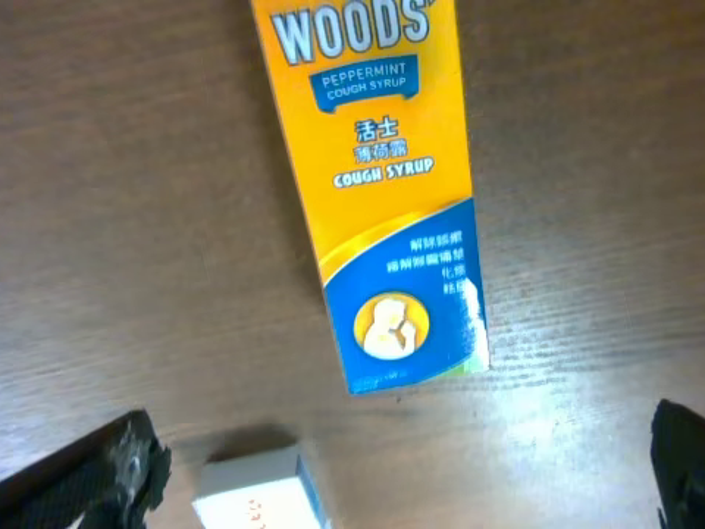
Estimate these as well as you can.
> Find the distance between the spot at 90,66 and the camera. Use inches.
Approximately 7 in.
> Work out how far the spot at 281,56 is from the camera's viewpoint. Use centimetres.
Approximately 14 cm.
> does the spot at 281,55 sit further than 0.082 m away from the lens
Yes.
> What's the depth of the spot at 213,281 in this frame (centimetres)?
Approximately 21 cm.
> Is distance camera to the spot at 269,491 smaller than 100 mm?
No.
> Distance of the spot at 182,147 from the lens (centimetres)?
Approximately 19 cm.
